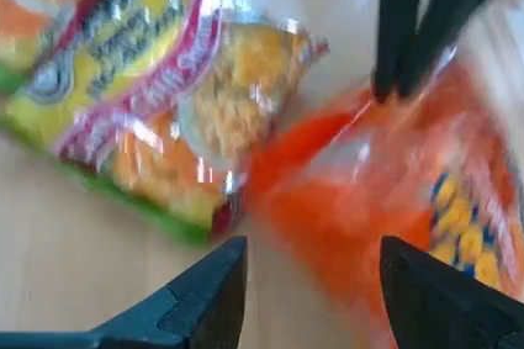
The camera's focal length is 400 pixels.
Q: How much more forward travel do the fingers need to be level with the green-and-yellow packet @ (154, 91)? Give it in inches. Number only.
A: 3.0
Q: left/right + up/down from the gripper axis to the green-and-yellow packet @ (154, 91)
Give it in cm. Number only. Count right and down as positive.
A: (-6.2, -3.3)
